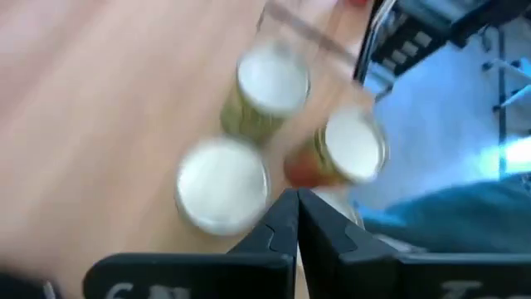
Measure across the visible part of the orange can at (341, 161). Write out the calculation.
Physical span ≈ 6.0 cm
Opposite edges: (314, 132), (361, 183)
Apparent span = sqrt((361 - 314)^2 + (183 - 132)^2) = 69 px
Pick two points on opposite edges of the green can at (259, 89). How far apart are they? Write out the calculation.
Physical span ≈ 6.4 cm
Opposite edges: (235, 81), (304, 105)
Apparent span = sqrt((304 - 235)^2 + (105 - 81)^2) = 73 px
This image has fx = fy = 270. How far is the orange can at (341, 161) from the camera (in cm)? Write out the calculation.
Distance from the camera = focal length * physical span / apparent span = 270 * 6.0 / 69 = 23.5 cm
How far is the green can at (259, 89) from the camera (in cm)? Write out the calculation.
Distance from the camera = focal length * physical span / apparent span = 270 * 6.4 / 73 = 23.7 cm
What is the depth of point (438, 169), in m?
1.698
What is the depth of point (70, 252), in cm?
34.8
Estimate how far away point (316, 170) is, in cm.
25.4
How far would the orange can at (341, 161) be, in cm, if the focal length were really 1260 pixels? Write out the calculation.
Distance from the camera = focal length * physical span / apparent span = 1260 * 6.0 / 69 = 109.6 cm
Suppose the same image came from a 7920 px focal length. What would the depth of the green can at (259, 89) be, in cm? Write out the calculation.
Distance from the camera = focal length * physical span / apparent span = 7920 * 6.4 / 73 = 694.4 cm
